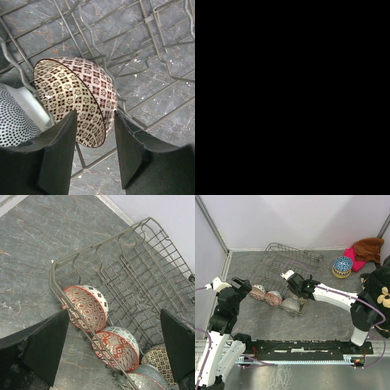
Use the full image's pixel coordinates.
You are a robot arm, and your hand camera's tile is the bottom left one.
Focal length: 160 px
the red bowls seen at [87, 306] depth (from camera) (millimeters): 350
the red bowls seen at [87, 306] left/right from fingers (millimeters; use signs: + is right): -60
